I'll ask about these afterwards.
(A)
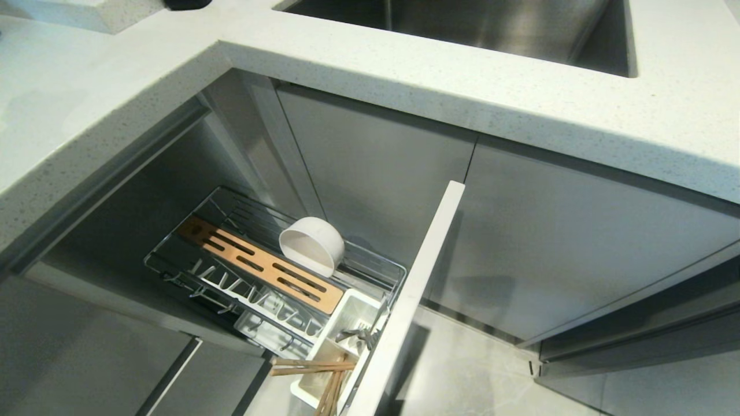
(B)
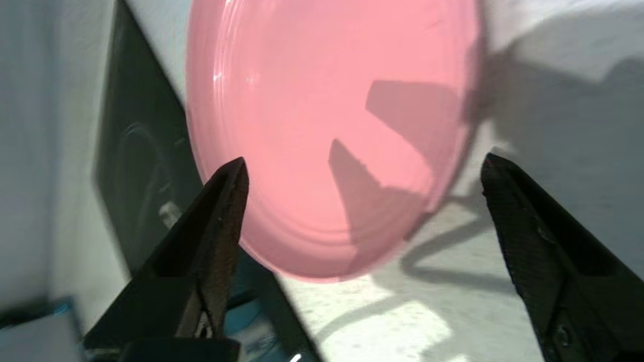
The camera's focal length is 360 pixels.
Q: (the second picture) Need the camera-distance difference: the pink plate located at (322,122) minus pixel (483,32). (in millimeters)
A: ~60mm
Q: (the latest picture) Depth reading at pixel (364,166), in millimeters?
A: ~177mm
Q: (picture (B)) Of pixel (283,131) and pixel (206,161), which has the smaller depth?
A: pixel (283,131)
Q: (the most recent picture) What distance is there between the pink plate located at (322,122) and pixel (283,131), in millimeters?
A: ~32mm
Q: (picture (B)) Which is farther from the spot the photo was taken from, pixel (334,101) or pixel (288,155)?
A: pixel (288,155)
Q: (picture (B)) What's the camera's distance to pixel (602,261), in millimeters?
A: ~74mm
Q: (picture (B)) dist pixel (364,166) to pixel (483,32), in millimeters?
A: ~77mm
